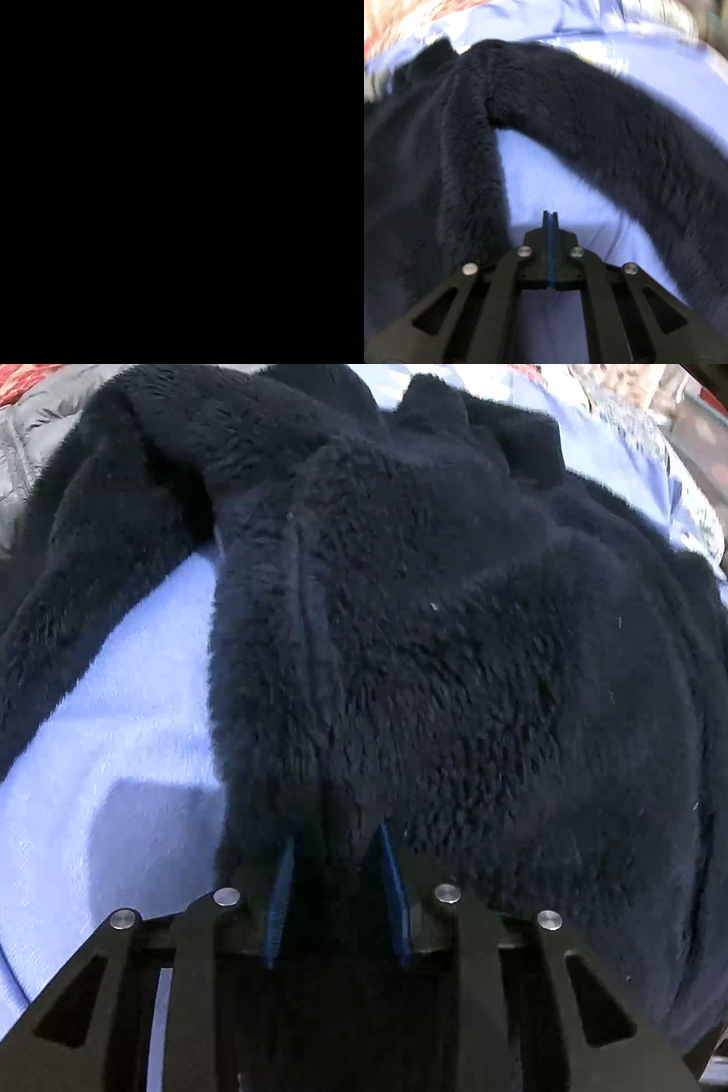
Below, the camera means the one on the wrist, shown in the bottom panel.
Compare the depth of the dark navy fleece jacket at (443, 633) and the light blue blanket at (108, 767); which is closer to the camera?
light blue blanket
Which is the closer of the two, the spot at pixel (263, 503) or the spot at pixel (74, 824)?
spot at pixel (74, 824)
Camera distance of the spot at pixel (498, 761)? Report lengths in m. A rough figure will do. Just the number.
0.13
